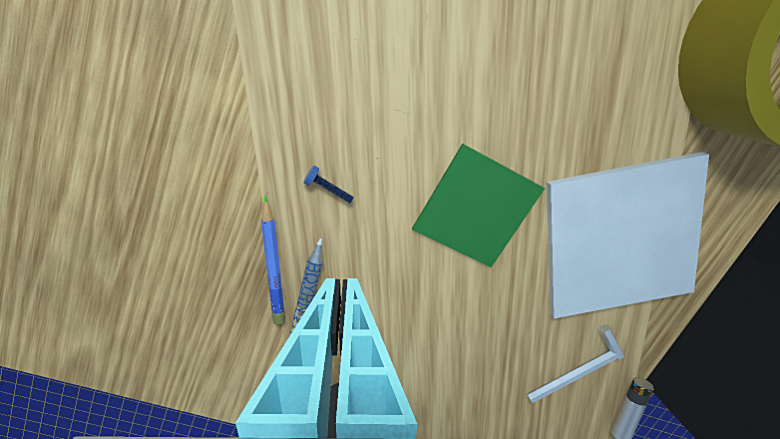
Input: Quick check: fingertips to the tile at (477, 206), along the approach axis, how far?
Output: Something like 4.6 inches.
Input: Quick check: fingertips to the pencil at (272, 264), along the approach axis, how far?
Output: Something like 3.8 inches.
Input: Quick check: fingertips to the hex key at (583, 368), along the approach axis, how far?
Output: Something like 3.9 inches.
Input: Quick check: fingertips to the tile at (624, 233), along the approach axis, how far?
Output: Something like 4.6 inches.
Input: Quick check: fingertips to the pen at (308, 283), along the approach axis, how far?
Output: Something like 3.7 inches.
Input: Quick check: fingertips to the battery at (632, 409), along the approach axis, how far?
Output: Something like 3.5 inches.
